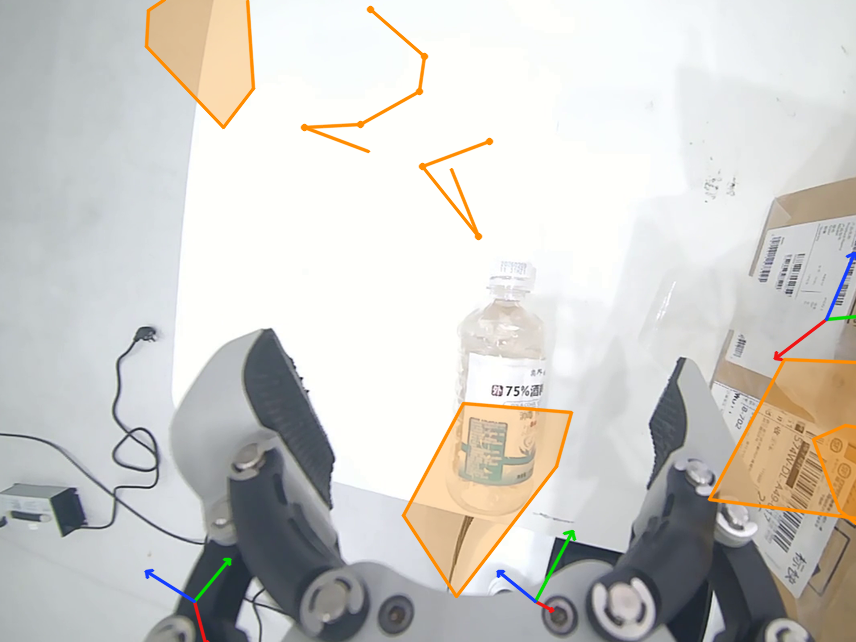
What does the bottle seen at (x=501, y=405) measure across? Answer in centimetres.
6.2

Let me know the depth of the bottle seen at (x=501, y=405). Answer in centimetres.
25.7

